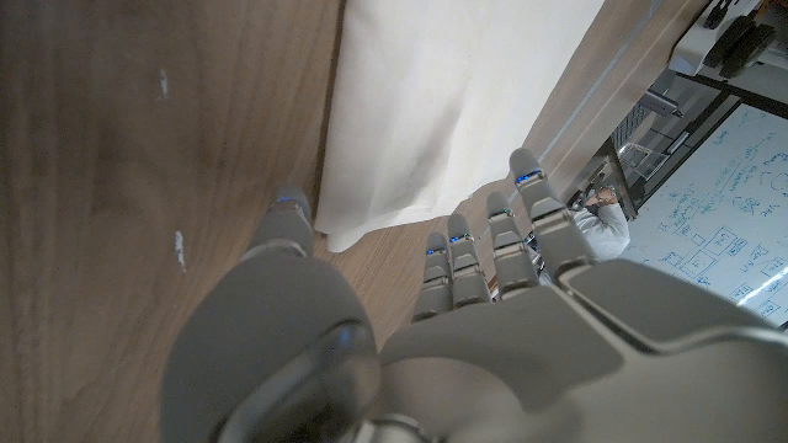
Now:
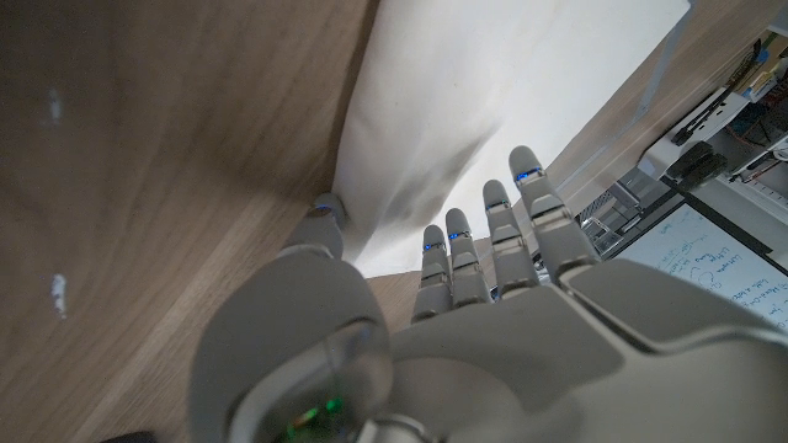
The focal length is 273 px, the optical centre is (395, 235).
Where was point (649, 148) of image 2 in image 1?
[678, 41]
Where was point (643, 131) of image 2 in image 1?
[665, 23]
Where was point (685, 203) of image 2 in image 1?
[741, 104]
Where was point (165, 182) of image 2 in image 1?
[237, 141]
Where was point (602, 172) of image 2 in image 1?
[625, 83]
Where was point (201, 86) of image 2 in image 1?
[251, 50]
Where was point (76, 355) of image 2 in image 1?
[196, 305]
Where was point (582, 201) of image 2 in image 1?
[611, 119]
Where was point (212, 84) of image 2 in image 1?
[258, 46]
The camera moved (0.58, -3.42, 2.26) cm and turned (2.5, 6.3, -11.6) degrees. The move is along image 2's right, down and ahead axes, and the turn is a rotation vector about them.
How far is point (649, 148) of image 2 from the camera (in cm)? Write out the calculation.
In image 1: (678, 41)
Lens distortion: small, but non-square pixels can throw off triangulation
Depth ≈ 52.7 cm
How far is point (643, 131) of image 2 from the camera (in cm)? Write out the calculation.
In image 1: (665, 23)
Lens distortion: small, but non-square pixels can throw off triangulation
Depth ≈ 42.5 cm
